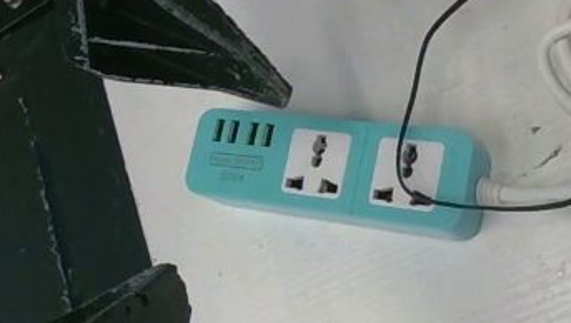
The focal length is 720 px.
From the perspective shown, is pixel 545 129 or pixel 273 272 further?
pixel 273 272

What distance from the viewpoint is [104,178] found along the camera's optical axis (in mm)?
471

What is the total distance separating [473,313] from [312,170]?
4.23 inches

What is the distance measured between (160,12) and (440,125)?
0.162m

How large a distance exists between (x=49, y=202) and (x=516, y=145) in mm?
300

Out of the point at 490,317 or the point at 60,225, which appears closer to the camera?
the point at 490,317

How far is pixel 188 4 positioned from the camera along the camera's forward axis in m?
0.262

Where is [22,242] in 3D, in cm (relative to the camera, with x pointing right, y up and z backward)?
(-16.5, -5.3, -49.0)

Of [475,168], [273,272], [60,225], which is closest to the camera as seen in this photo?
[475,168]

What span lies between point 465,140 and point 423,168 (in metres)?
0.024

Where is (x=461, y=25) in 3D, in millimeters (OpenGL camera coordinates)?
(96, 73, -380)

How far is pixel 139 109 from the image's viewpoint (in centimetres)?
47.2

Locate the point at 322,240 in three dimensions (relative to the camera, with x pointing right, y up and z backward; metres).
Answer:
(0.021, -0.043, -0.388)

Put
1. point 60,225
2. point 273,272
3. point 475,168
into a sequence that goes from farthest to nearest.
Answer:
point 60,225, point 273,272, point 475,168

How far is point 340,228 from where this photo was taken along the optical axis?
38.5 cm

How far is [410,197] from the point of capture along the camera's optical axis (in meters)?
0.336

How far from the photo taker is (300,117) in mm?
378

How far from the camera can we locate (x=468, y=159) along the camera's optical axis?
12.84 inches

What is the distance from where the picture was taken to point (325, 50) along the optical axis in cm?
41.7

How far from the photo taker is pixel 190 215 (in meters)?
0.433

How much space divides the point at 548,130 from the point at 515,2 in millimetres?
74

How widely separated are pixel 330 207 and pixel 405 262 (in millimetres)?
49
